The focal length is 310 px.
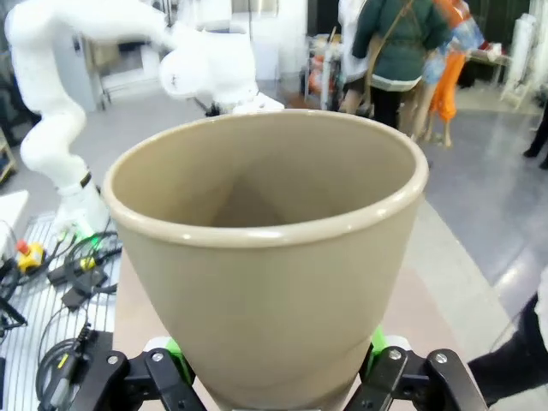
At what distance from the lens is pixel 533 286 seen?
145.0 centimetres

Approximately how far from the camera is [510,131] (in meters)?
2.965

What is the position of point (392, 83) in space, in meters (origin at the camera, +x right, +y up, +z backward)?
(0.677, 0.777, -1.596)

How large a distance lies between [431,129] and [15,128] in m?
5.339

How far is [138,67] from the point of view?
3291 millimetres

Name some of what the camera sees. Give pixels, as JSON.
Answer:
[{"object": "cup", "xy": [266, 258]}]

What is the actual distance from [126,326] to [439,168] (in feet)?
8.260

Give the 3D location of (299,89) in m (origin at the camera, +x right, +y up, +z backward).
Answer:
(0.280, 1.513, -3.449)

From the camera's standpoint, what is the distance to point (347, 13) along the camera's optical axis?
165.7 cm

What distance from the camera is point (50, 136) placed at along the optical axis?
591mm

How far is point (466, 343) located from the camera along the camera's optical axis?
1.269m

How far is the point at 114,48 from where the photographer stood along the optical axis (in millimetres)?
2888

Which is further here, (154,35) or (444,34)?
(444,34)

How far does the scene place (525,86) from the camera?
3274 millimetres

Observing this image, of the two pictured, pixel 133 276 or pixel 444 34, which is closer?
pixel 133 276

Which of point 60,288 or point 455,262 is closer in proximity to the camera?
point 60,288

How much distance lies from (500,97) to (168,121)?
195.39 inches

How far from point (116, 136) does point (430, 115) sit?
3.023 m
